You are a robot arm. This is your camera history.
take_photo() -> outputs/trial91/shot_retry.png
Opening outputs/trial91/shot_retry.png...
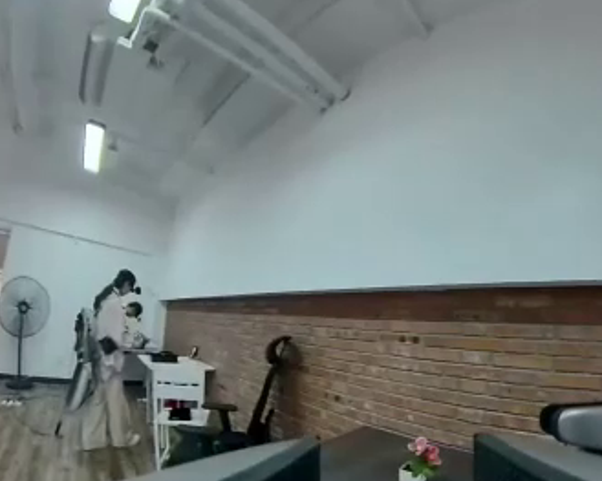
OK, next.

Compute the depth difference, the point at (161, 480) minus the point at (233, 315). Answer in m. roughly -2.48 m
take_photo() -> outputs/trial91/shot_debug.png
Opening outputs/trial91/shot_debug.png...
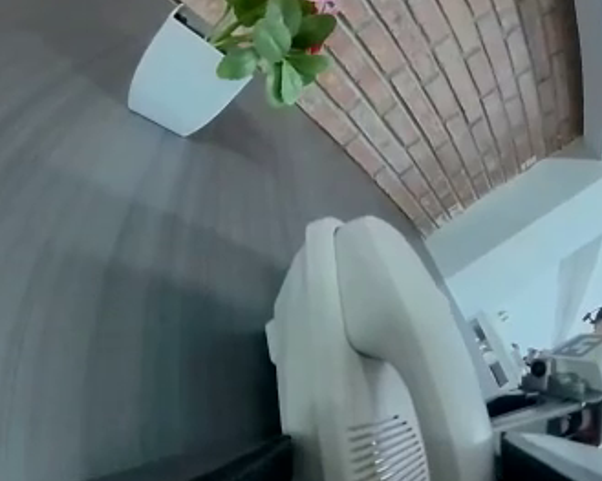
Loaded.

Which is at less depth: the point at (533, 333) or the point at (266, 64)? the point at (266, 64)
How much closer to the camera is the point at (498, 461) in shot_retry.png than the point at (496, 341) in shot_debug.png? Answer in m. 1.20 m
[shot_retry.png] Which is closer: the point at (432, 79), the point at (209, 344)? the point at (432, 79)
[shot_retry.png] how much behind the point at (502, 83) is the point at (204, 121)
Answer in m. roughly 2.00 m
